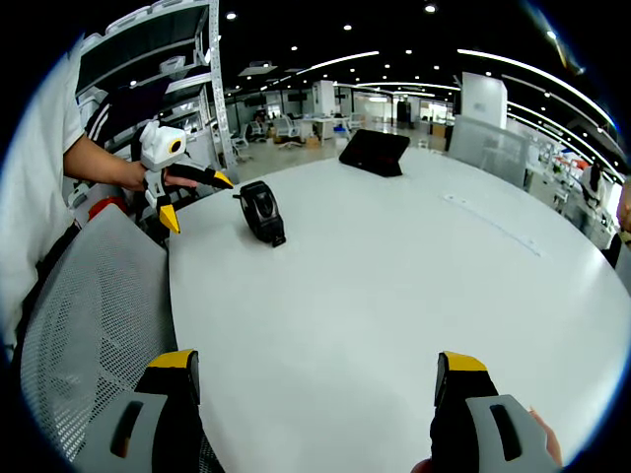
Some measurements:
**Camera-to-point (179,101) range? Report lengths in centimeters. Just the number.**
85.5

**Give the depth of point (316,81) relative to the camera. Report lengths in centimeters. Just the number.**
426.1

**Of the two, point (294,250) and point (286,192), which is closest to the camera?**
point (294,250)

**Which is closest to the camera between point (444,209) and point (244,169)?**
point (444,209)

**What depth would a depth sensor at the camera report for point (332,183)? Report lengths in centimeters. Just the number.**
50.4

**What's the length of the vector from point (179,101) to point (294,250)? Report lengths in centimeters. Just the number.**
140.4

